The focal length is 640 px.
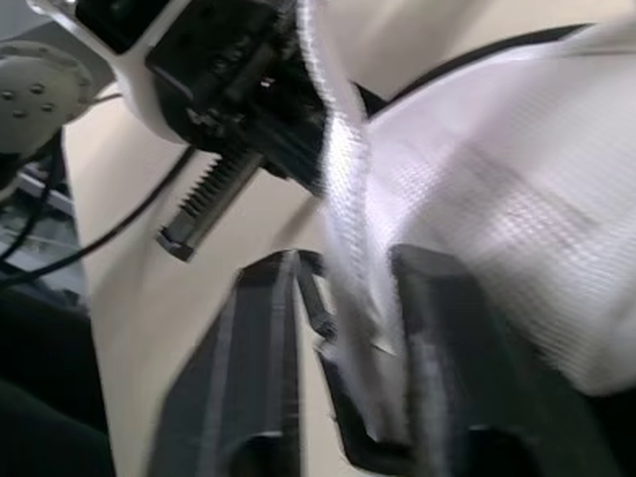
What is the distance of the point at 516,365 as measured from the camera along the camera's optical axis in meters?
0.068

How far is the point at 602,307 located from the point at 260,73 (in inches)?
5.03

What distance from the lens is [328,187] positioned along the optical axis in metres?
0.091

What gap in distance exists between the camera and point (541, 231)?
0.085m

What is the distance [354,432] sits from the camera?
95mm

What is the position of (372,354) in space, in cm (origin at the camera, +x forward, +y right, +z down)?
(9.2, 0.8, 1.7)

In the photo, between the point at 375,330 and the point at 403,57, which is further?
the point at 403,57

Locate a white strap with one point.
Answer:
(349, 200)

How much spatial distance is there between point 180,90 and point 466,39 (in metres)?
0.104

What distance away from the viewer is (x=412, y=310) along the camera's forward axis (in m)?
0.078

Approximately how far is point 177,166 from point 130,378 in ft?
0.371

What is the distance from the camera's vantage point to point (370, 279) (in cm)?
9.4

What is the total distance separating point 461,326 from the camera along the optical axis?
0.072 meters

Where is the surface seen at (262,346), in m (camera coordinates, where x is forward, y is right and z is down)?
(0.074, -0.007, 0.012)

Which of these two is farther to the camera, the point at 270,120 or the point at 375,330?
the point at 270,120

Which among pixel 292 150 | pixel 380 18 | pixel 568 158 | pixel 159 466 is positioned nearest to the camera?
pixel 159 466

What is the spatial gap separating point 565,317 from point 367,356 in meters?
0.028

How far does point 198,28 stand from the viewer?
0.181 meters
